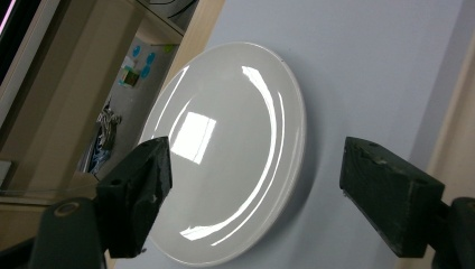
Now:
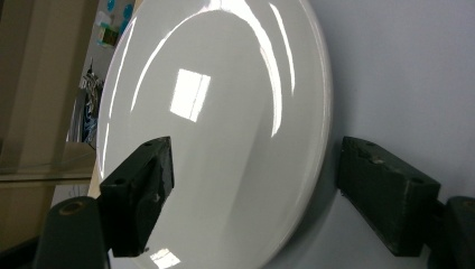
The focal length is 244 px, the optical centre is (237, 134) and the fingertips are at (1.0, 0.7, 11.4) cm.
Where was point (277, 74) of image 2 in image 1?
[274, 119]
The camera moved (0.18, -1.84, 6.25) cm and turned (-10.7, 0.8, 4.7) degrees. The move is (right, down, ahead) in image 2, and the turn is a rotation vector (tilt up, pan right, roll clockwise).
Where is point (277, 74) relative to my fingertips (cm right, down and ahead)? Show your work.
Same point in image 1: (274, 119)
Lens distortion: small
With the camera's turn undone = (274, 119) rotated by (10.7, -0.8, -4.7) degrees = (268, 69)
Shift in x = 268 - 277 = -9 px, too small to triangulate
Depth ≈ 13.3 cm
Right of the camera = (x - centre x) × depth / focal length = (277 - 237) × 13.3 / 244 = 2.2 cm
Down from the camera = (y - centre y) × depth / focal length = (74 - 134) × 13.3 / 244 = -3.3 cm
Offset = (right, down, depth) - fingertips = (2.2, -3.3, 13.3) - (1.0, 0.7, 11.4) = (1.2, -4.0, 1.9) cm
Would the fingertips close on that exact spot? no
